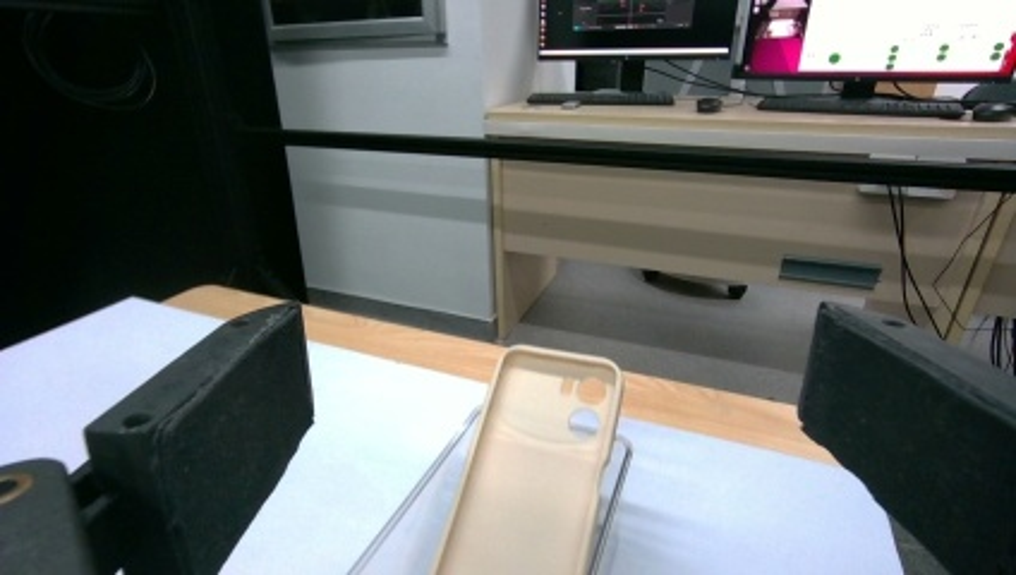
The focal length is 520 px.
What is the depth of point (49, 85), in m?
1.204
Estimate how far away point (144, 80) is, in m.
1.341
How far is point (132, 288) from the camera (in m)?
1.422
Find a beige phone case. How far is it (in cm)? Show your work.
Location: (523, 516)
Opposite edges: (471, 455), (600, 481)
Span in pixels = sqrt((600 - 471)^2 + (481 - 455)^2) = 132 px
Real span ≈ 7.6 cm
Depth = focal length * real span / span in pixels = 520 * 7.6 / 132 = 29.9 cm
